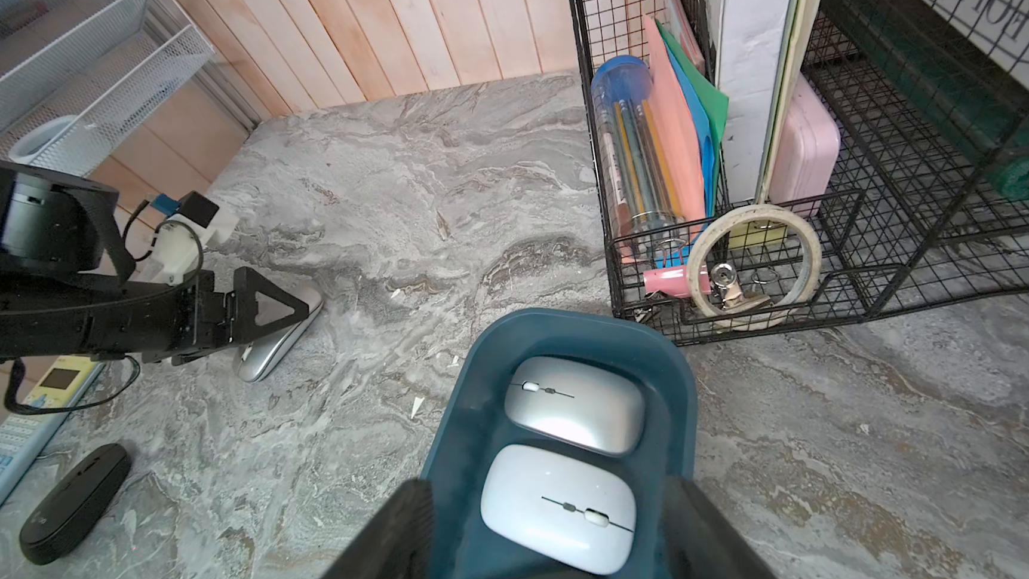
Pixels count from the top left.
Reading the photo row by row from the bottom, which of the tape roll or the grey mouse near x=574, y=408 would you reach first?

the grey mouse

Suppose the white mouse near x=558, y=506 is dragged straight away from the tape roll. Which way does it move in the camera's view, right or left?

left

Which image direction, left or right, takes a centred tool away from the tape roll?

left

